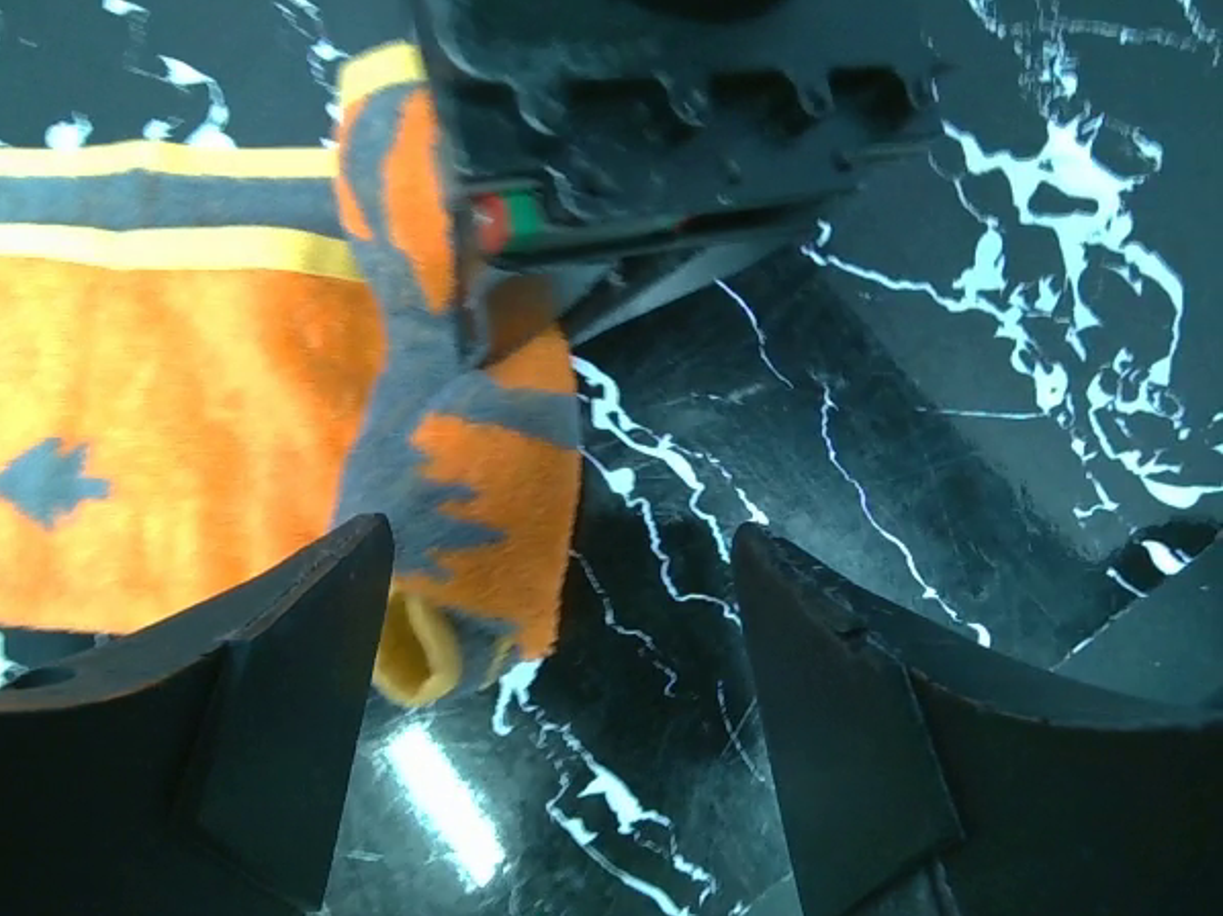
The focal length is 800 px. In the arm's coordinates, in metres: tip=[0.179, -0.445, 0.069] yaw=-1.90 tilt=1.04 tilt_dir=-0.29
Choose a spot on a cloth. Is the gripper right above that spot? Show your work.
Cloth: at (185, 356)
Going straight down, the gripper lands at: (572, 554)
Gap right in the picture ≈ -0.110 m
Gap up in the picture ≈ 0.055 m
Picture right, in the arm's axes = (cos(yaw), sin(yaw)) = (cos(-1.90), sin(-1.90)) = (-0.323, -0.946)
Picture up, in the arm's axes = (-sin(yaw), cos(yaw)) = (0.946, -0.323)
Move = gap right × picture right + gap up × picture up = -0.110 × (-0.323, -0.946) + 0.055 × (0.946, -0.323) = (0.088, 0.086) m
New position = tip + move = (0.179, -0.445) + (0.088, 0.086) = (0.267, -0.359) m
Length of the move = √(0.088² + 0.086²) = 0.123 m
Lined up (within 0.02 m)? 0.123 ≥ 0.02, so no
